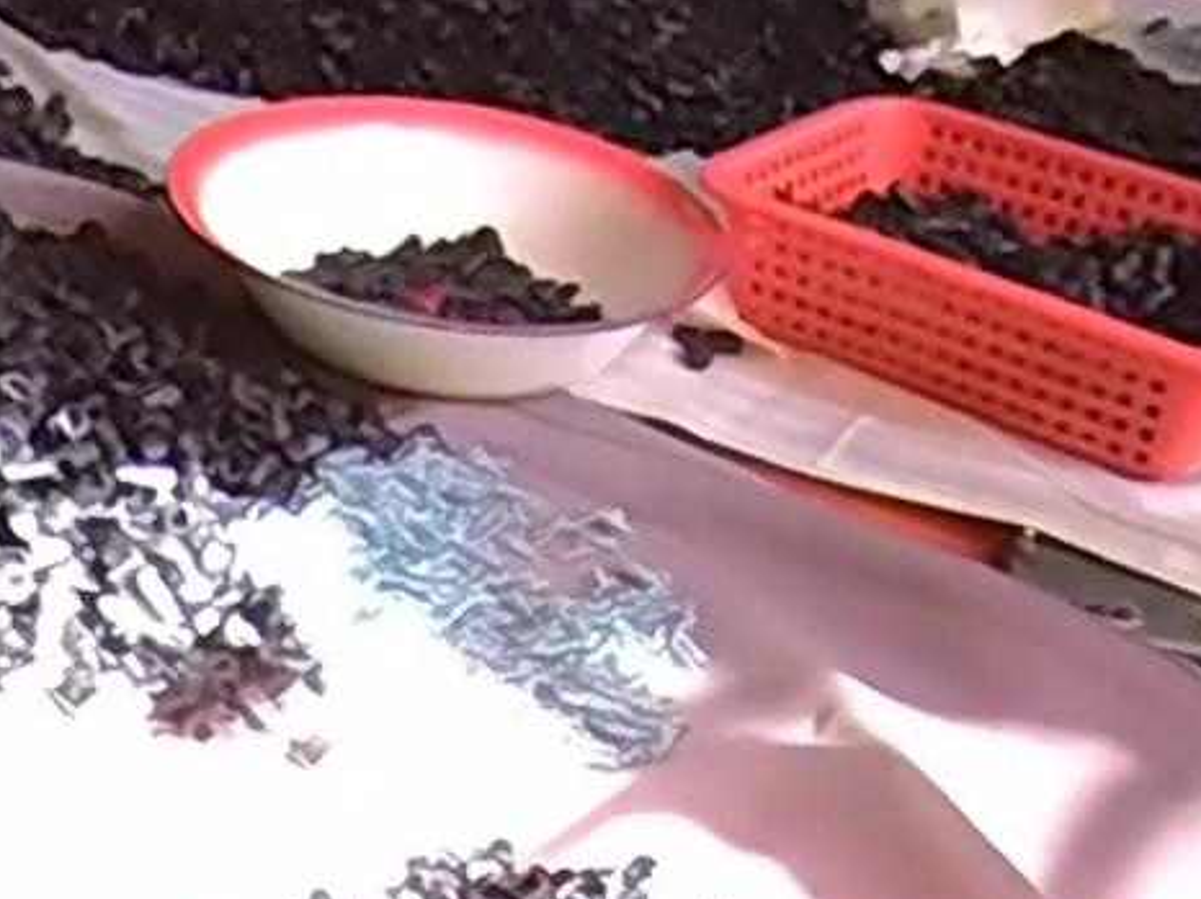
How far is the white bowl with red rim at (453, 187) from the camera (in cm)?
88.1
